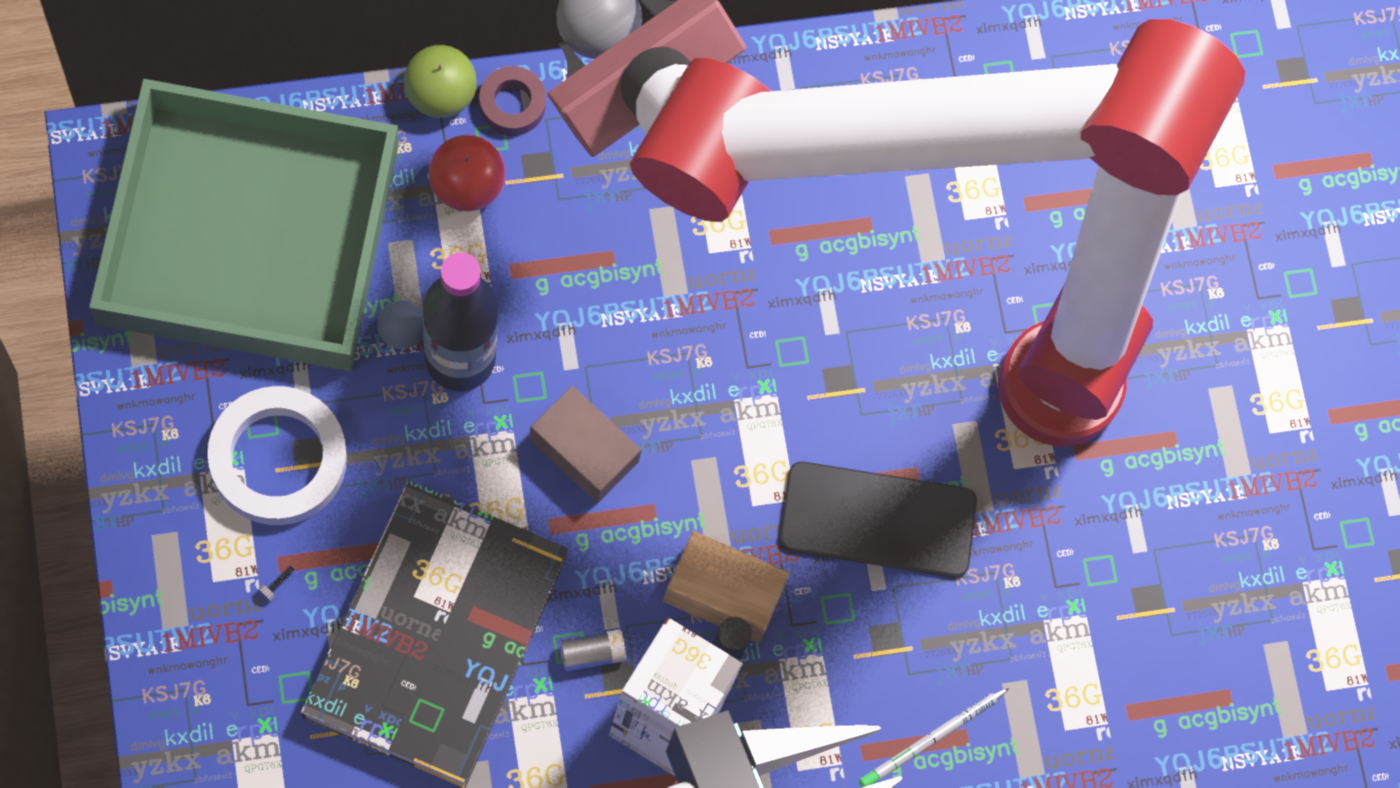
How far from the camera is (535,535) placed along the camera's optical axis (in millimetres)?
2464

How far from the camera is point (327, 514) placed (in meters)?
2.487

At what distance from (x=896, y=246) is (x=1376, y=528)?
47.3 centimetres

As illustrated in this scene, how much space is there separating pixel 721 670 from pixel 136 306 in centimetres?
61.7

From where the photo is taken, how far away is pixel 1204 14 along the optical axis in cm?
267.4

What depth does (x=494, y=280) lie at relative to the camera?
2554 millimetres

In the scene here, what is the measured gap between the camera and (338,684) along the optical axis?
7.933 feet

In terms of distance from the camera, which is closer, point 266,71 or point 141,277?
point 141,277

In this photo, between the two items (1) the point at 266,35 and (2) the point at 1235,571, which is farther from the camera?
(1) the point at 266,35

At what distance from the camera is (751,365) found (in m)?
2.551

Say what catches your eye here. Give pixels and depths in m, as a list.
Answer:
- pen [931,739]: 2.175 m

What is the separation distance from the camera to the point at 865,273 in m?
2.582

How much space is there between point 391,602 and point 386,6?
2.460ft

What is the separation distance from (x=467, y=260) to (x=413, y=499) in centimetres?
24.8

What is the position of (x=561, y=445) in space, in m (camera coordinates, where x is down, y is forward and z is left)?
(0.042, 2.476, 0.114)

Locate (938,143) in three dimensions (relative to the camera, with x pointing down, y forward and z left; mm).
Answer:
(-170, 2047, -162)

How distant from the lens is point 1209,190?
8.622 ft
